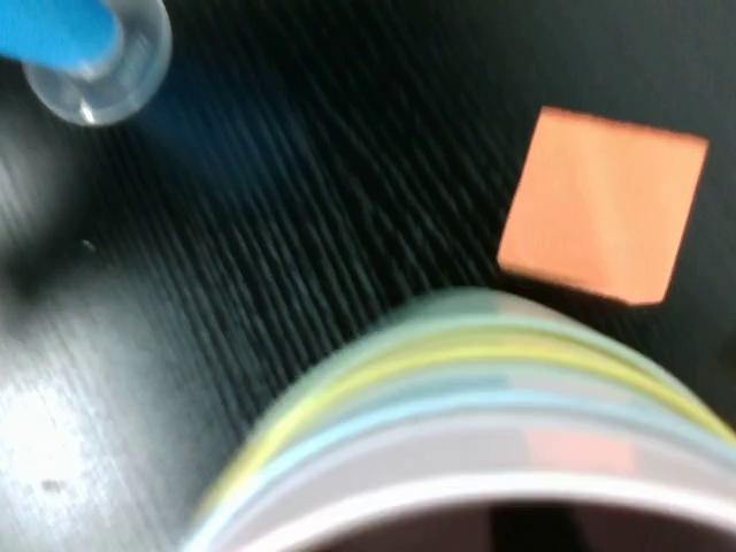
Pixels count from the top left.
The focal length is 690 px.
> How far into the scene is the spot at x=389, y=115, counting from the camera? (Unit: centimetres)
22.1 centimetres.
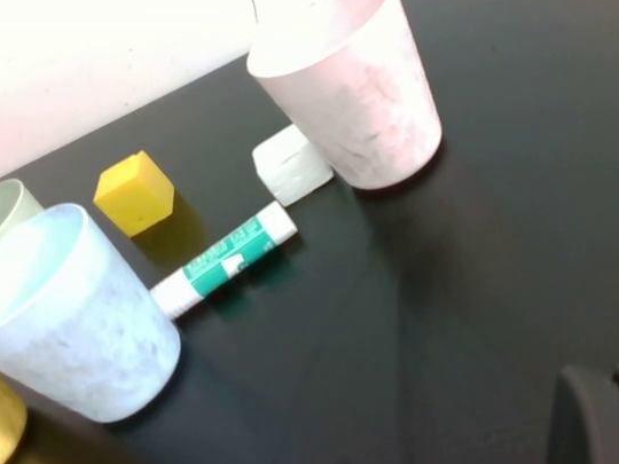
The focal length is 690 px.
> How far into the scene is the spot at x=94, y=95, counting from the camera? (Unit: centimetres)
63.1 centimetres.
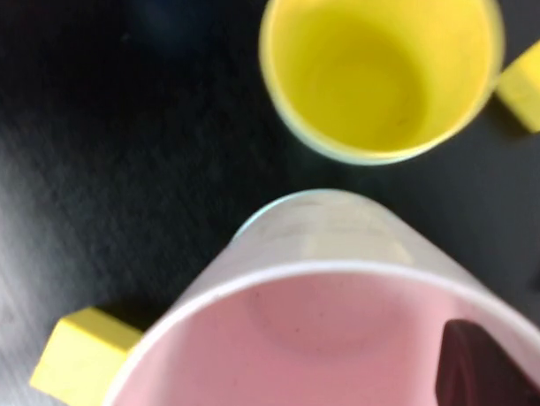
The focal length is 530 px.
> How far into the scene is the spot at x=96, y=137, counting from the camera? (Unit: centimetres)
29.5 centimetres.
